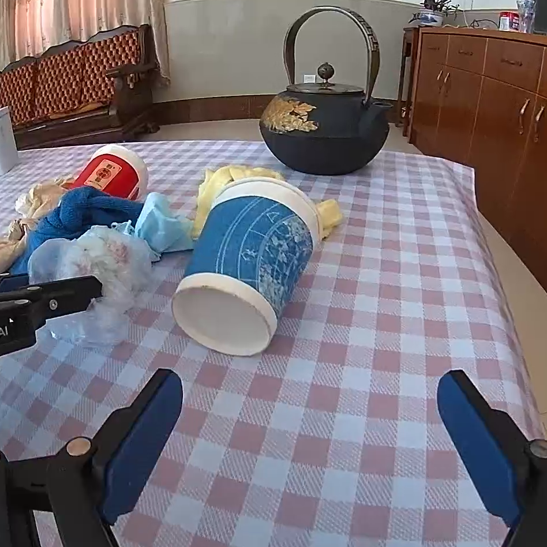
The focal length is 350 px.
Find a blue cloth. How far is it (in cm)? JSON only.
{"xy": [85, 207], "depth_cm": 22.8}
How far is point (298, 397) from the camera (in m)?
0.163
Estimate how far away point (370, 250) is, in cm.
26.4
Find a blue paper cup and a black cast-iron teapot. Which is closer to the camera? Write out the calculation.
Blue paper cup: at (261, 233), depth ≈ 17.5 cm
Black cast-iron teapot: at (325, 126), depth ≈ 32.6 cm
Depths: 17.5 < 32.6
Closer: blue paper cup
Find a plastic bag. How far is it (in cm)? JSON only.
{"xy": [120, 259], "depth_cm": 19.8}
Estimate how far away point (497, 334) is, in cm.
19.3
